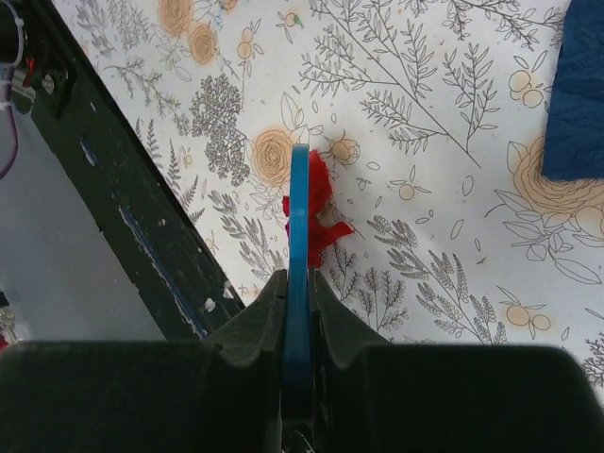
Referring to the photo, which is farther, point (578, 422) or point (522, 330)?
point (522, 330)

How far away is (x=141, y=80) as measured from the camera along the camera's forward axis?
1.068 ft

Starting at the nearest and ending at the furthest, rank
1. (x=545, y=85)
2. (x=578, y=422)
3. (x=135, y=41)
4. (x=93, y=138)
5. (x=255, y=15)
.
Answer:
(x=578, y=422), (x=545, y=85), (x=255, y=15), (x=135, y=41), (x=93, y=138)

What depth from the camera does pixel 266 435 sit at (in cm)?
6.9

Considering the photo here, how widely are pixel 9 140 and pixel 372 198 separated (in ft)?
1.743

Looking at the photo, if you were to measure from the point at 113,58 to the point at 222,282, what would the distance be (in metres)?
0.231

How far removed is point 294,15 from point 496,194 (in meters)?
0.163

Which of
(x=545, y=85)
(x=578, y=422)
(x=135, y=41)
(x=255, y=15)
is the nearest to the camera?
(x=578, y=422)

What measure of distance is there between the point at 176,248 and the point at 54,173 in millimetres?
228

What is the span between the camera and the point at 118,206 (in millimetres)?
387

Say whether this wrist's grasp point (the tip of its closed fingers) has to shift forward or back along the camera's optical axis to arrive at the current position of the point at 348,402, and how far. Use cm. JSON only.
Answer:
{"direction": "back", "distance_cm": 10.0}

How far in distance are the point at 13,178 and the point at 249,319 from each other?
23.33 inches

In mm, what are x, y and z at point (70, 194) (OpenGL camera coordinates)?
(-278, 43, -439)

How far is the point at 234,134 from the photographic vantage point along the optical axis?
27.9cm

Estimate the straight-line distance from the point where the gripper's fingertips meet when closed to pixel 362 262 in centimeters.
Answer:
10.1

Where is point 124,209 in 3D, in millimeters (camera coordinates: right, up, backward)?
(-185, 22, -383)

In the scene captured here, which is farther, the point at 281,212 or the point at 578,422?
the point at 281,212

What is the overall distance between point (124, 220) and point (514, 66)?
0.364 meters

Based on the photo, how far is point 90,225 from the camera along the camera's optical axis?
0.429m

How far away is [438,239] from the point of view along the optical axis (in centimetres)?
21.2

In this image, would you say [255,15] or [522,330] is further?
[255,15]

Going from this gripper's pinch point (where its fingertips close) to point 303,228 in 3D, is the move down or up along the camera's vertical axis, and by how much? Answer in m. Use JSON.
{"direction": "up", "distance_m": 0.020}

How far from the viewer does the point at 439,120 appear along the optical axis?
0.198 m

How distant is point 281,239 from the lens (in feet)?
0.901

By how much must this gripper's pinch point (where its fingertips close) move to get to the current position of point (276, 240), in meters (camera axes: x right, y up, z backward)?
(-0.018, 0.012, -0.129)

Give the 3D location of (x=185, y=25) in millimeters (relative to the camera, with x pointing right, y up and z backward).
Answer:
(-90, 158, -284)

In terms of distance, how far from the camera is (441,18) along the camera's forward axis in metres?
0.188
